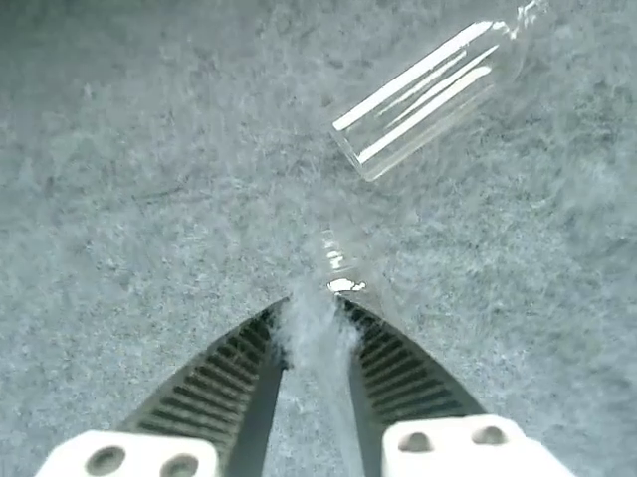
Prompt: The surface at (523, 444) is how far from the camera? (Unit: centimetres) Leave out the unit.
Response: 7.3

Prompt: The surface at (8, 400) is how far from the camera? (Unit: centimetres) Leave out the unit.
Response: 27.8

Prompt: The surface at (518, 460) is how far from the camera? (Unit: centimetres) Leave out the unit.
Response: 7.0

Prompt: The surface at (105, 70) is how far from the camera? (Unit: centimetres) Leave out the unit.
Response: 29.3

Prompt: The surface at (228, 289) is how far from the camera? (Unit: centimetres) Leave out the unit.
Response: 25.0

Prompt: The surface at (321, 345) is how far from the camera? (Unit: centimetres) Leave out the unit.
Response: 11.1

